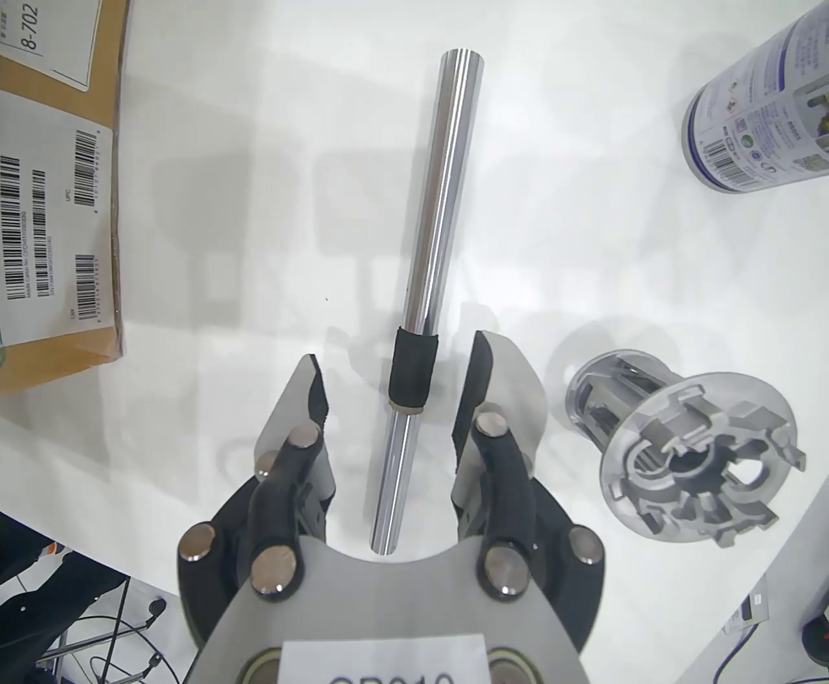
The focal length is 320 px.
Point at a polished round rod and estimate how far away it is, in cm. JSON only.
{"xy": [440, 193], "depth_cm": 12.1}
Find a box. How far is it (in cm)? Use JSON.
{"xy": [59, 193], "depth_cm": 12.9}
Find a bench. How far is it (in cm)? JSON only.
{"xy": [583, 258], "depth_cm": 12.8}
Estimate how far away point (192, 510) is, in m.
0.215
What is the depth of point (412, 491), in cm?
17.5
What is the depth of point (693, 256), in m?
0.119
